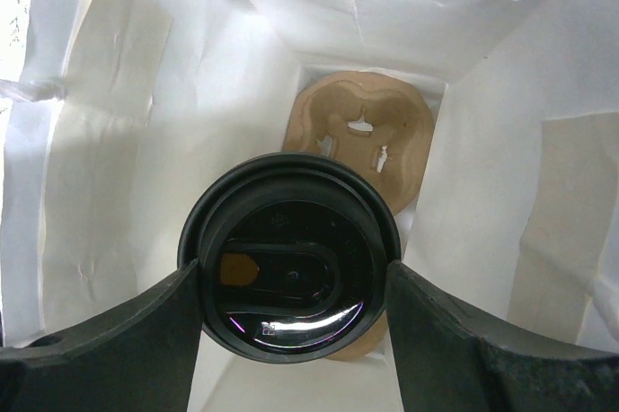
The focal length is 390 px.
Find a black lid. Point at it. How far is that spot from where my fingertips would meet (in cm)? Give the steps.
Where the fingertips would meet: at (294, 267), depth ≈ 14.9 cm
Black lid: at (291, 233), depth ≈ 14.1 cm
Forward = object depth − fingertip depth = 14.1 − 14.9 = -0.8 cm
Right of the fingertips ≈ -0.1 cm
Down from the fingertips ≈ -1.3 cm
Straight-line distance = √(forward² + right² + down²) = √((-0.8)² + (-0.1)² + (-1.3)²) = 1.5 cm
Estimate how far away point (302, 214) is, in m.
0.140
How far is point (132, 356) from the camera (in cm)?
8.0
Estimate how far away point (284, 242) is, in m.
0.140
